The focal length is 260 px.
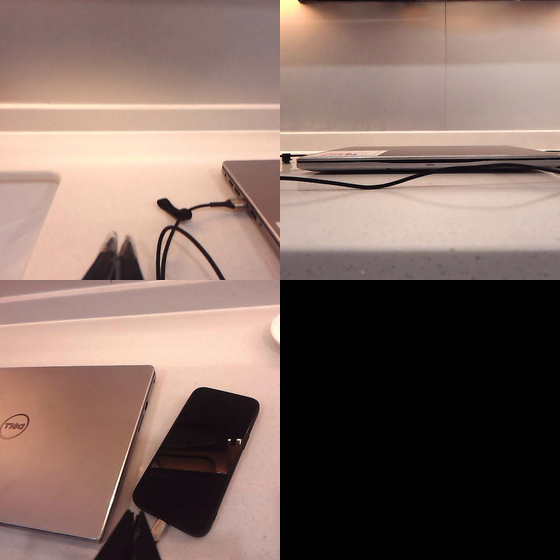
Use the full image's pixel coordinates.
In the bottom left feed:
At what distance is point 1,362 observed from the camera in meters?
0.50

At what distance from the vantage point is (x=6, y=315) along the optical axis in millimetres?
578

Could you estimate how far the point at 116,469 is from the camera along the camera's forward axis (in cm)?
26.7

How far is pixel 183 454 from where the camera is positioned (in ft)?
0.89

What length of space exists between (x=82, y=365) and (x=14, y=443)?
0.464 feet

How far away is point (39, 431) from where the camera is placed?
0.33m

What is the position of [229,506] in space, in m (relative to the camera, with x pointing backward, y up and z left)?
(-0.237, -0.079, -0.082)

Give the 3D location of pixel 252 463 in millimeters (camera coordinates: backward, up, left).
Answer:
(-257, -44, -112)

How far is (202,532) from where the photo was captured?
0.727ft

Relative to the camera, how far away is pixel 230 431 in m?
0.27

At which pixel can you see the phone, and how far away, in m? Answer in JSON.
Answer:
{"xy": [197, 460], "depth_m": 0.262}

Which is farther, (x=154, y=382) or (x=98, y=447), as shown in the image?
(x=154, y=382)

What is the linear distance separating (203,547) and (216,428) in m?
0.12

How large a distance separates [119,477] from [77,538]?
0.208 ft

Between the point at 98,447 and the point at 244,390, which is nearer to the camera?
the point at 98,447

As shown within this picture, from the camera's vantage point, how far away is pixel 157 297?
456 mm

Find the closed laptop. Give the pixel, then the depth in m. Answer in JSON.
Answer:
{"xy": [53, 443], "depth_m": 0.313}

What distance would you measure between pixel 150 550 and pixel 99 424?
24.3 centimetres

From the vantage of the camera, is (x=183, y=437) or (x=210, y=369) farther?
(x=210, y=369)
